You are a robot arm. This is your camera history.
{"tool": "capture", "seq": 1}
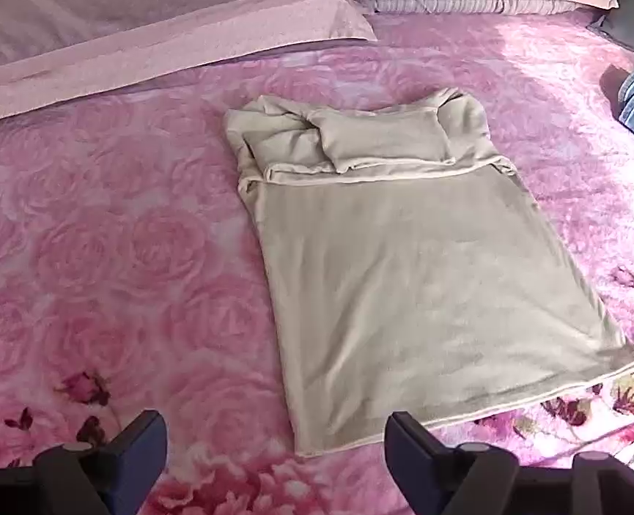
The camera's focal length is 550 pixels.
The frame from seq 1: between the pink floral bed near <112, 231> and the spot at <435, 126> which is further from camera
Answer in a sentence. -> The spot at <435, 126> is the more distant one.
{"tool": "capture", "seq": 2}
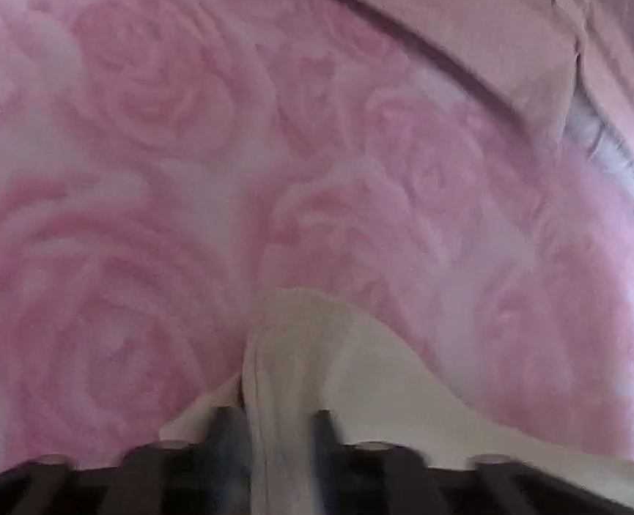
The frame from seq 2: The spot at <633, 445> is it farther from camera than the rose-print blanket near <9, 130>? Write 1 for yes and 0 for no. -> 1
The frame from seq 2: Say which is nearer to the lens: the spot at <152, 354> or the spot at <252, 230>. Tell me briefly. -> Going with the spot at <152, 354>.
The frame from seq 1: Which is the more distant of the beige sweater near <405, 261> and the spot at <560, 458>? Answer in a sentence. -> The beige sweater near <405, 261> is more distant.
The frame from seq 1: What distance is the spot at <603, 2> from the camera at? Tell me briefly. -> Roughly 102.6 cm from the viewpoint.
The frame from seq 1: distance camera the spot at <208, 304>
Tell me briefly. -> Around 55.6 cm.
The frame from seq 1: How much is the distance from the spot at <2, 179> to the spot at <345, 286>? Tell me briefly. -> Somewhere around 50.2 cm.
